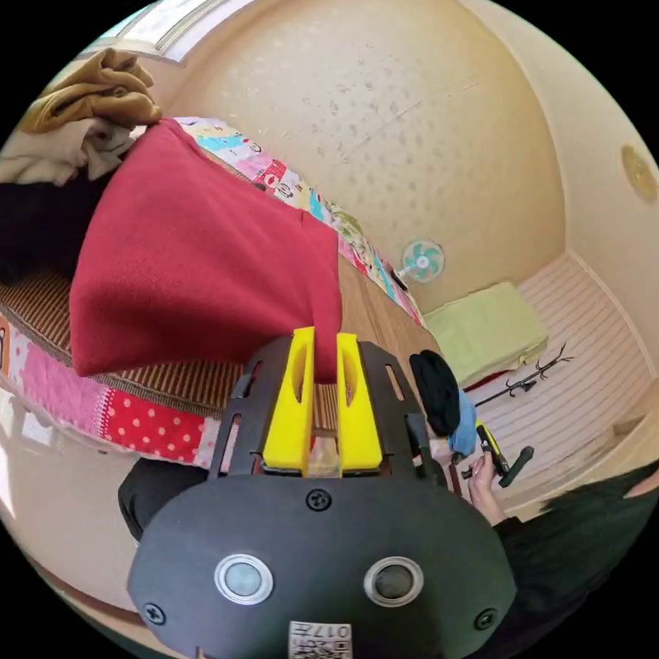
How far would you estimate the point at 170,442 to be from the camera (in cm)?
17.3

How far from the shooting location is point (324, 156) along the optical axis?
1271 millimetres

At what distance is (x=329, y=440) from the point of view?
33.1cm

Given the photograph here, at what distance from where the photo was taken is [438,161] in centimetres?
126.6

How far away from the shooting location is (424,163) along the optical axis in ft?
4.25

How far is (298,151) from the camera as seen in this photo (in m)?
1.22
